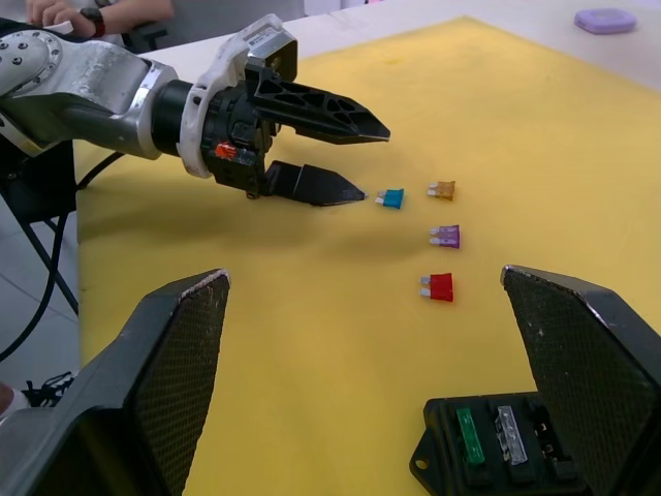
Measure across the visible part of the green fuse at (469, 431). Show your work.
Physical span ≈ 2.1 cm
Endpoints: (465, 408), (476, 464)
Span in the image = √((476 - 465)² + (464 - 408)²) = 57 px
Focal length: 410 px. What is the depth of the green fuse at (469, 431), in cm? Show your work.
Depth = focal length · physical span / span in the image = 410 · 2.1 / 57 = 15.1 cm
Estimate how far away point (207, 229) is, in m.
0.284
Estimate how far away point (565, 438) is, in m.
0.079
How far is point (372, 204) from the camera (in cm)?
29.2
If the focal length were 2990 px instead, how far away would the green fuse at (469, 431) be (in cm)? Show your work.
Depth = focal length · physical span / span in the image = 2990 · 2.1 / 57 = 110.2 cm
